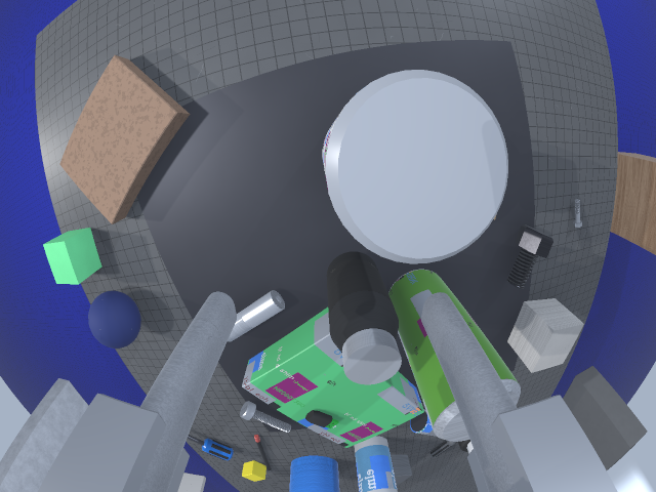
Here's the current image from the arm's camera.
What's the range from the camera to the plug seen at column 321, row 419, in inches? 9.0 inches.
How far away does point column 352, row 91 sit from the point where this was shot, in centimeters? 17.5 centimeters.
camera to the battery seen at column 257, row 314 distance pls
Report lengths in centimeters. 21.7 centimeters.
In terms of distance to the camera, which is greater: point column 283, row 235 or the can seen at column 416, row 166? Point column 283, row 235.
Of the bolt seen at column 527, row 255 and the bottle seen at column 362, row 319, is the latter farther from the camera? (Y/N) N.
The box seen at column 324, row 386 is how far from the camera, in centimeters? 22.4 centimeters.
